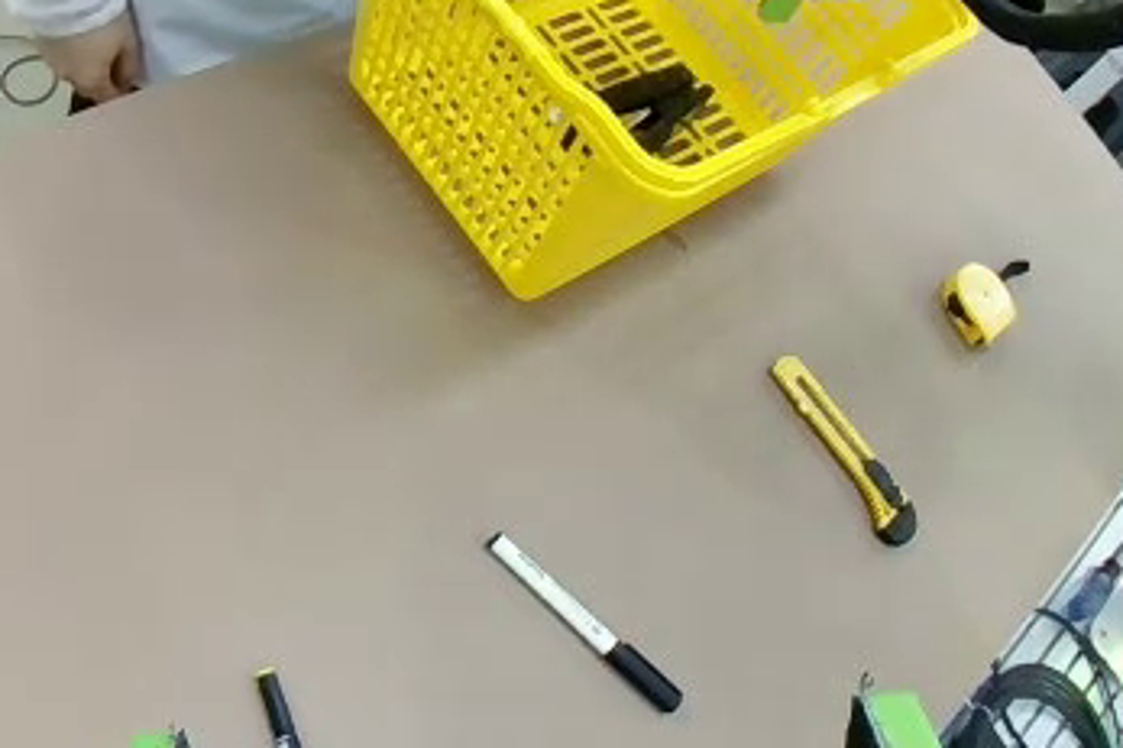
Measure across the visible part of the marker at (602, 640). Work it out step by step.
Real size ≈ 13.9 cm
Opposite edges: (489, 539), (678, 707)
Apparent size = sqrt((678 - 489)^2 + (707 - 539)^2) = 253 px
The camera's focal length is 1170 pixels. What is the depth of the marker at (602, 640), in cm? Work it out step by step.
Distance = focal length * real size / apparent size = 1170 * 13.9 / 253 = 64.3 cm
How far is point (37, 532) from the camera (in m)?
0.55
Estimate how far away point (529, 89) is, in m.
0.56
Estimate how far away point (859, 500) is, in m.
0.72
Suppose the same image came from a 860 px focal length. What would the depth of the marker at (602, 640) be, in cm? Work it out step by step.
Distance = focal length * real size / apparent size = 860 * 13.9 / 253 = 47.2 cm
